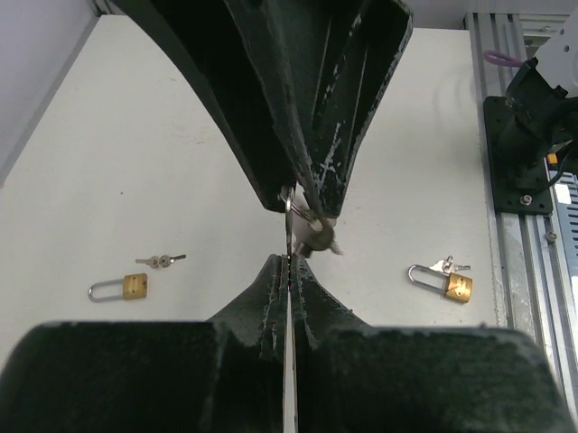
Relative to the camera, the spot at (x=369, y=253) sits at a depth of 449 mm.
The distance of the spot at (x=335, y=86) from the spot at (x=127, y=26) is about 726 mm.
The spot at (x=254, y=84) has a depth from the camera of 121 mm.
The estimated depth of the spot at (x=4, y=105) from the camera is 556 mm.
